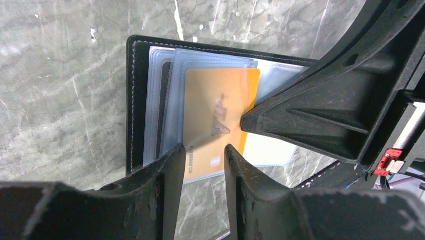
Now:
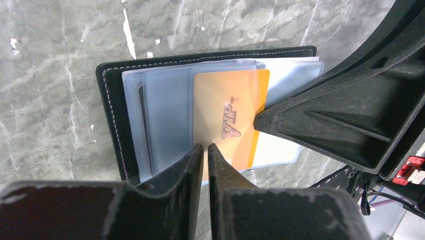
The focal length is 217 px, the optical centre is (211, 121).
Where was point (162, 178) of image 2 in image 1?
on the gripper
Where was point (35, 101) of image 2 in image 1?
[106, 83]
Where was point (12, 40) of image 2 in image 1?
[91, 30]
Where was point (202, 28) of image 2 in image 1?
[237, 14]
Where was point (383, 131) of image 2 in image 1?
moved
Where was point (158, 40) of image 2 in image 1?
[201, 26]
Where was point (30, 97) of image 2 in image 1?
[103, 79]
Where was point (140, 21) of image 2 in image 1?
[187, 9]
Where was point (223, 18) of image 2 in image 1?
[253, 3]
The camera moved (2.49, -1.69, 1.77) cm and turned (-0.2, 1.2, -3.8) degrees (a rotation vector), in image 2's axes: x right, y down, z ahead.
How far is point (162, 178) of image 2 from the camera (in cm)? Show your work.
In image 1: it moves with the camera, so can't triangulate
Depth ≈ 8.5 cm
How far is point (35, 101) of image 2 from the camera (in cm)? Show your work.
In image 1: (106, 83)
Lens distortion: small
Corrected for the turn = (106, 83) rotated by (0.2, -1.2, 3.8) degrees = (103, 75)
Shift in x = 103 - 35 = 68 px
Pixels from centre = 103 - 211 = -108 px
Depth = (focal length * move right - pixels from centre * move ahead) / shift = (217 * 2.49 - (-108) * 1.77) / 68 = (540.33 - (-191.16)) / 68 = 731.49 / 68 = 10.8 cm
